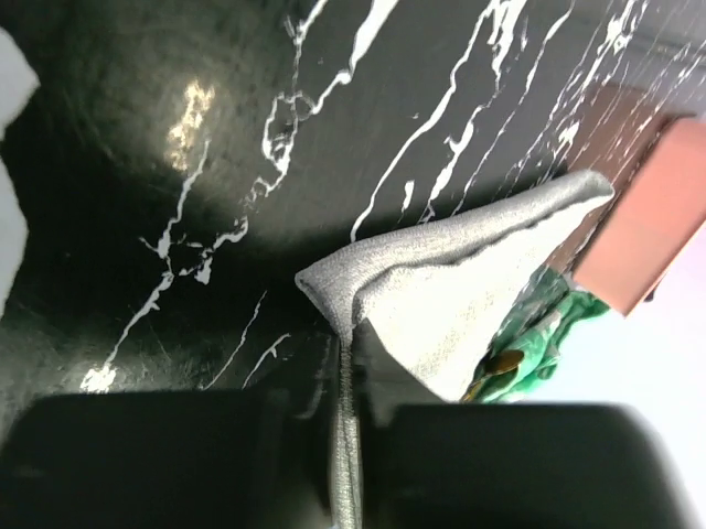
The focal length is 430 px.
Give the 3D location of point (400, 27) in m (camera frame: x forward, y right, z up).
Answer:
(0.097, 0.011, 0.055)

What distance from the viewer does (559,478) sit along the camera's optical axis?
30 mm

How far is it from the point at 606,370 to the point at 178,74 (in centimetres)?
86.0

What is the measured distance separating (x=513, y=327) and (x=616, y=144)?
0.220 metres

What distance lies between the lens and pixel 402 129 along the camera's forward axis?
0.393 ft

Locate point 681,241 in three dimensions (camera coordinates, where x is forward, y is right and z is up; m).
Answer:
(0.453, 0.348, 0.028)

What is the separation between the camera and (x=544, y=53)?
0.508ft

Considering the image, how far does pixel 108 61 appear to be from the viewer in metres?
0.060

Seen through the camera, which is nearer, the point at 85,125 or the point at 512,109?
the point at 85,125

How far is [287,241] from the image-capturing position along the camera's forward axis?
0.366ft

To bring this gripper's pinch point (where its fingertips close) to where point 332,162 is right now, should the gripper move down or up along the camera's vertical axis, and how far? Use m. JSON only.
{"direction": "up", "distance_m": 0.046}

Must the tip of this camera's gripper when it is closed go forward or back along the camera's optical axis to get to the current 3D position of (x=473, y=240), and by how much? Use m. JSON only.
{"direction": "forward", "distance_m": 0.035}

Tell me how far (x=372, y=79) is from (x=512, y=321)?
1.288 ft

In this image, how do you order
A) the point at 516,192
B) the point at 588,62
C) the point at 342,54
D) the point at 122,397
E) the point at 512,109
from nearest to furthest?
the point at 122,397 < the point at 342,54 < the point at 512,109 < the point at 588,62 < the point at 516,192

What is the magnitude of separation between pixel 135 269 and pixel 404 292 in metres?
0.096

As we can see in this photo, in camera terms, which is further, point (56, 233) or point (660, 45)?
point (660, 45)

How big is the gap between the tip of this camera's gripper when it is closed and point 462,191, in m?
0.071

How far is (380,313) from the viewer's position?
0.151 metres

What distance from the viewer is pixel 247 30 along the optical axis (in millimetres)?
72

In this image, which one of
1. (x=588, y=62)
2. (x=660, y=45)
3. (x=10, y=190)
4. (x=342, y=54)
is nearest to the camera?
(x=10, y=190)

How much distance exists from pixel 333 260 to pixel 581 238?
0.428 meters

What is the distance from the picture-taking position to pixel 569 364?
0.785m

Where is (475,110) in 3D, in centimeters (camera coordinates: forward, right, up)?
(14.3, 4.1, 5.3)

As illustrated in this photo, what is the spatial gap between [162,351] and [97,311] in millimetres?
22

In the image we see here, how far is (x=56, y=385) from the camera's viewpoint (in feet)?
0.278

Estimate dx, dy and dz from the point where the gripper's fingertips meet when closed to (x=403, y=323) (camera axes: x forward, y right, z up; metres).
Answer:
(0.029, 0.022, -0.003)

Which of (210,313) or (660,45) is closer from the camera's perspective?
(210,313)
